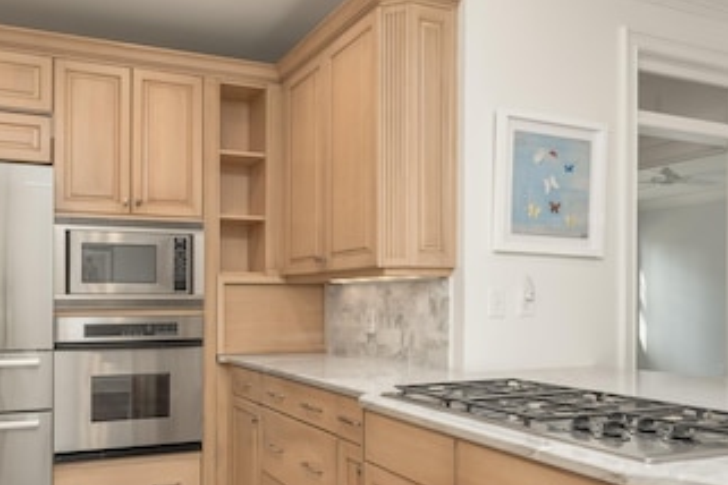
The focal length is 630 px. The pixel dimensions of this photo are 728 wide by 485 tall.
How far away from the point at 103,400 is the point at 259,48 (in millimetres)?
2339

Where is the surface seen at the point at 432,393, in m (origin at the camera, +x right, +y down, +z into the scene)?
(0.20, 0.47, 1.97)

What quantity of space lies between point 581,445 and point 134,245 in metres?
2.54

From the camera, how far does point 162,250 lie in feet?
10.8

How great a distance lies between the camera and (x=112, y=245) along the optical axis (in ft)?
10.4

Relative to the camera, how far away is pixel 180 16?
3519 mm

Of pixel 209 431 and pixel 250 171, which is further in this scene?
pixel 250 171

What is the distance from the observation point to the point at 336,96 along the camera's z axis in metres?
3.08

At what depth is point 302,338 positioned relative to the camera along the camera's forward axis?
3.73 meters

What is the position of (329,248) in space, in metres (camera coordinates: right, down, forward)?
(-0.18, 0.04, 3.04)

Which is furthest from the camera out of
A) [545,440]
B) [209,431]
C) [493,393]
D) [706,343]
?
[706,343]

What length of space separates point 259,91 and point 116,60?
824mm

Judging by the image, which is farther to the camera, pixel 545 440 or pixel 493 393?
pixel 493 393

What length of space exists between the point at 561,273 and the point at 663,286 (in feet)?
14.6

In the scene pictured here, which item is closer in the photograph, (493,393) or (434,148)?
(493,393)

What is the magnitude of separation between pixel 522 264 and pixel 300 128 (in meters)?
1.38

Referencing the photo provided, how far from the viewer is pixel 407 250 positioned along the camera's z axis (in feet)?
8.65

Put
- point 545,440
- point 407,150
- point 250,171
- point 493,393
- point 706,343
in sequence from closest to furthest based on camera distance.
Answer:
point 545,440 → point 493,393 → point 407,150 → point 250,171 → point 706,343

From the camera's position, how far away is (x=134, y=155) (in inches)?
130

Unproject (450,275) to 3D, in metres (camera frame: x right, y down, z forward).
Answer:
(0.34, 0.15, 2.73)

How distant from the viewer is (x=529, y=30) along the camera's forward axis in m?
2.93

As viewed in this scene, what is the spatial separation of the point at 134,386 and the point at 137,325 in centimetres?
32

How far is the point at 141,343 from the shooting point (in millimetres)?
3164
